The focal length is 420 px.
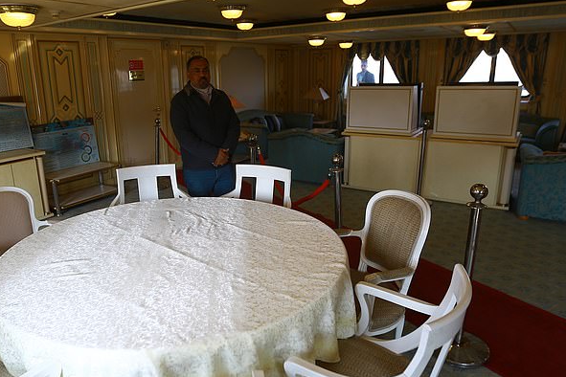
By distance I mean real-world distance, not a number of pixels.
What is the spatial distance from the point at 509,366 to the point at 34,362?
2316 millimetres

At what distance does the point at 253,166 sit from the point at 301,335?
1729 mm

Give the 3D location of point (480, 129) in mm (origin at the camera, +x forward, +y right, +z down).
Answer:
(4885, 2083, -640)

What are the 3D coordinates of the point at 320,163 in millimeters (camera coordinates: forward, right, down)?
(5657, 456, -336)

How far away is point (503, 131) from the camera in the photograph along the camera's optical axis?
4782 millimetres

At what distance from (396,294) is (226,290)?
0.71 meters

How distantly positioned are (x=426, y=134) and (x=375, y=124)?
67 centimetres

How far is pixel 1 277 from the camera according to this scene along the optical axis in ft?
5.28

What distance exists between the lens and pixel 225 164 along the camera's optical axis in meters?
3.33

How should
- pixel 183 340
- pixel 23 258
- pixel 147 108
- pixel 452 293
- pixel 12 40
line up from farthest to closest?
pixel 147 108 > pixel 12 40 > pixel 23 258 > pixel 452 293 > pixel 183 340

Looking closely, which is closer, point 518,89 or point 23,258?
point 23,258

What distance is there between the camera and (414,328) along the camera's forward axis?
2.72 m

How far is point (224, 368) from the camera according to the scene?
1.32 metres

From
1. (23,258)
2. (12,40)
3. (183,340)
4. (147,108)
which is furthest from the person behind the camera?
(147,108)

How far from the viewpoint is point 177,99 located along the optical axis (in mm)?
3212

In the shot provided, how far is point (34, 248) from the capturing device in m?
1.90

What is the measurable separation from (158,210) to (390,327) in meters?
1.43

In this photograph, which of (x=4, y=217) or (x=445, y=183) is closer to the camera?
(x=4, y=217)

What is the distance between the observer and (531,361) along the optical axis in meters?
2.48

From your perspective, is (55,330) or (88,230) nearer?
(55,330)

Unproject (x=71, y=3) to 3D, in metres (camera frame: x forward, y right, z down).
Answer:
(3.01, -1.63, -1.43)

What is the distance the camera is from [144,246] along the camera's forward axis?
6.42 ft

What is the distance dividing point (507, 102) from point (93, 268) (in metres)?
4.48
